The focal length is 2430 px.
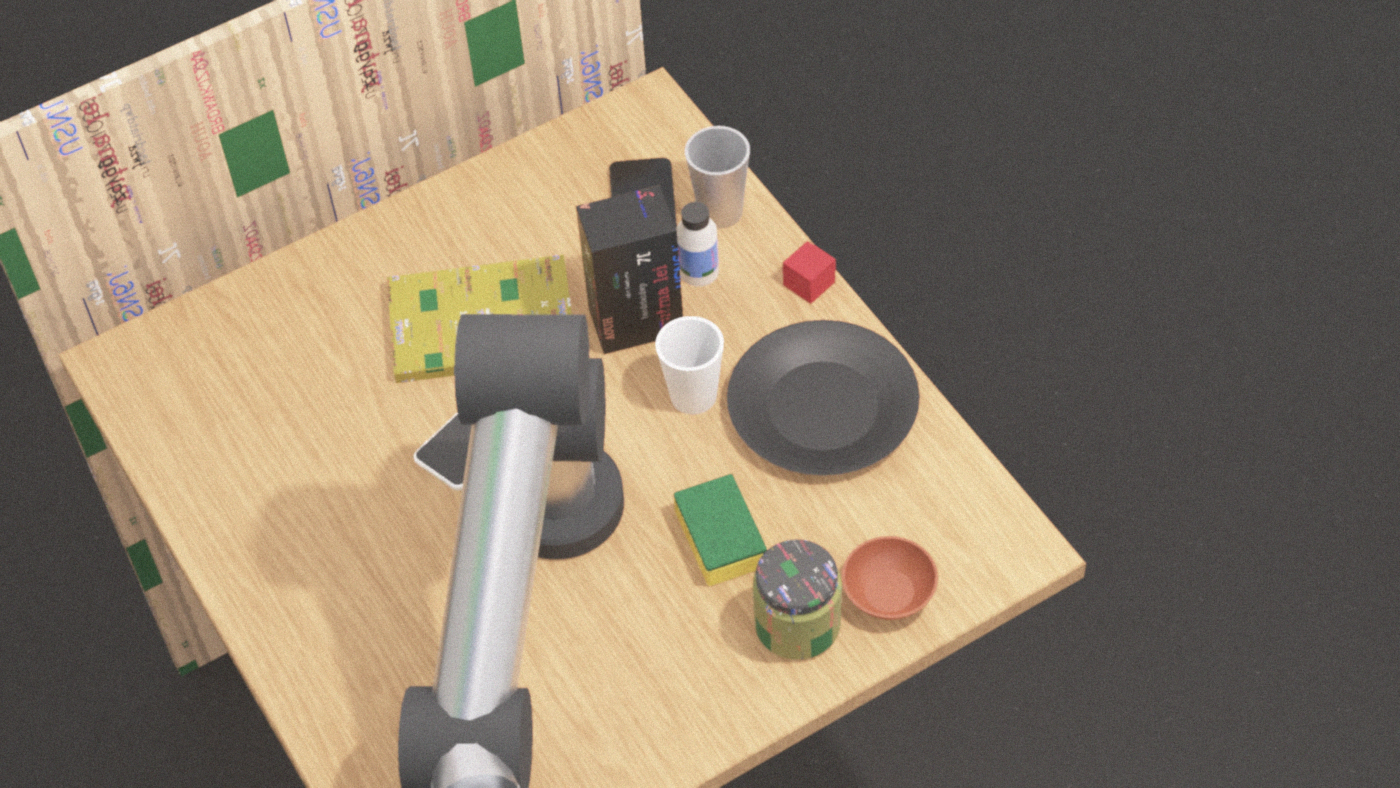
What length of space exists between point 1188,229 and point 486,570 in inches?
72.05

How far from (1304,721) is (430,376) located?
4.332ft

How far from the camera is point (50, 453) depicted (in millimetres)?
3541

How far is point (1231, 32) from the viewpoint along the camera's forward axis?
394.0 cm

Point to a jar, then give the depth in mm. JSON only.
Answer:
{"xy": [797, 599], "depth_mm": 2302}

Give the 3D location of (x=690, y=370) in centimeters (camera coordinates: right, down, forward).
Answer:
(-1.0, -2.4, 247.5)

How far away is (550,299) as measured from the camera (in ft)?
8.64

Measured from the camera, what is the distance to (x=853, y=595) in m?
2.40

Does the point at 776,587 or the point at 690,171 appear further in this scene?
the point at 690,171

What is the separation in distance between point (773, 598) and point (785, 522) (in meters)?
0.18

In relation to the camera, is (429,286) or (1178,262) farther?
(1178,262)

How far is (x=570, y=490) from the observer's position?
2.41 m

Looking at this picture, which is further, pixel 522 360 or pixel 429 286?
pixel 429 286

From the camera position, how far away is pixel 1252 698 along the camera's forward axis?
126.85 inches

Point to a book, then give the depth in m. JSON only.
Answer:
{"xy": [457, 292], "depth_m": 2.644}

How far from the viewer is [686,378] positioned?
2490 millimetres

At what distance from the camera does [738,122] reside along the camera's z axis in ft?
12.69

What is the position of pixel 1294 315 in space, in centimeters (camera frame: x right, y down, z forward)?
(88.0, -11.6, 359.5)

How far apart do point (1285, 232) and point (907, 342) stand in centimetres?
61.3
